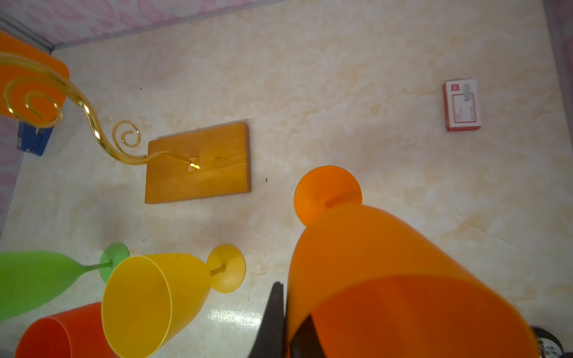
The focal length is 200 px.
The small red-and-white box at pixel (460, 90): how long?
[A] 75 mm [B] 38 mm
A
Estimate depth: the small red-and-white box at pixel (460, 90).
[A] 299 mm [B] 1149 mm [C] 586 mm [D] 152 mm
A
